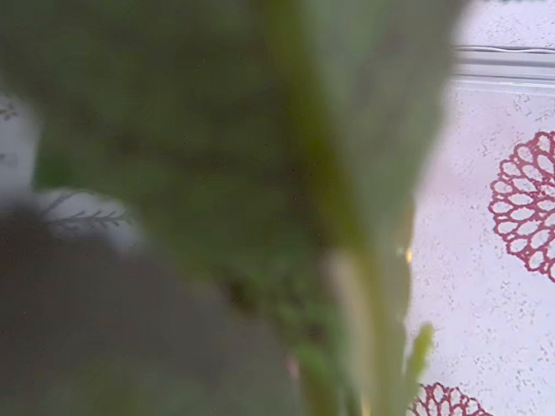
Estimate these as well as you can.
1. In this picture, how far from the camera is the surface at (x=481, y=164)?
539 millimeters
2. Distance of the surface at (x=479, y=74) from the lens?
537 millimeters
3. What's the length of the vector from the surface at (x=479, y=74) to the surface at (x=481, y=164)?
126 millimeters
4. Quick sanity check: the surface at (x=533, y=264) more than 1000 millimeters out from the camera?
No
